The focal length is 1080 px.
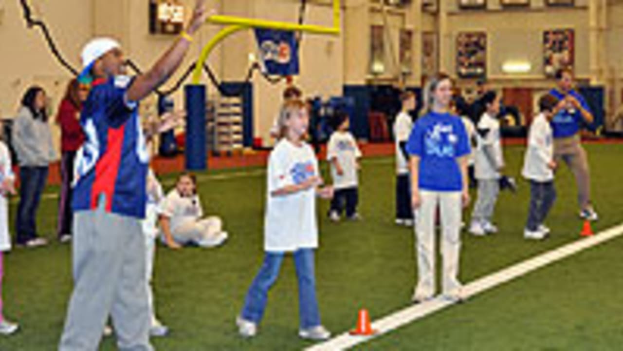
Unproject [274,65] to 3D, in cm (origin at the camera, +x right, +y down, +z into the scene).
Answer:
(-93, -280, 2745)

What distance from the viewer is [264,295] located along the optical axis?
749cm

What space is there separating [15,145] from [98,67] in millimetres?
7183

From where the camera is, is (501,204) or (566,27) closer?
(501,204)

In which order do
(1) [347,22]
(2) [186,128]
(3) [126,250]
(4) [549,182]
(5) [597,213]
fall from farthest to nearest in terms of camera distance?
(1) [347,22] → (2) [186,128] → (5) [597,213] → (4) [549,182] → (3) [126,250]

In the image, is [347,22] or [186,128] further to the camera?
[347,22]

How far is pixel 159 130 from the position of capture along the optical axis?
5961 mm

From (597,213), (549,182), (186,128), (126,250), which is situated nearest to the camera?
(126,250)

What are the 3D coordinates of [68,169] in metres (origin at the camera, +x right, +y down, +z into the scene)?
(-2.82, -0.07, 12.56)

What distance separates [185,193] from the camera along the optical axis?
11.8 m

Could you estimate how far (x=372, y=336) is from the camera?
7.46 metres

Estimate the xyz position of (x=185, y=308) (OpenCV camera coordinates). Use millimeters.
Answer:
(-1000, 1053, 8555)

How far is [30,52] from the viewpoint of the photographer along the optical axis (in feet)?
77.1

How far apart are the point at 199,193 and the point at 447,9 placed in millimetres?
27555

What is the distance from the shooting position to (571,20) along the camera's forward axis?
4197 centimetres

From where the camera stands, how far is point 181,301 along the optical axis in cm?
888

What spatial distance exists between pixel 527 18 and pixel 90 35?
22611mm

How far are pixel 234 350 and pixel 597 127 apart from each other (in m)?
34.8

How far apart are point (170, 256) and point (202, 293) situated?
89.1 inches

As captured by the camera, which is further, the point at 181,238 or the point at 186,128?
the point at 186,128

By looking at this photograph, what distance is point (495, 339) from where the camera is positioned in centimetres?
744

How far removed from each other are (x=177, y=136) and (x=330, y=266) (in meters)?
17.5

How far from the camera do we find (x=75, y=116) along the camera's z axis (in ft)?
41.3
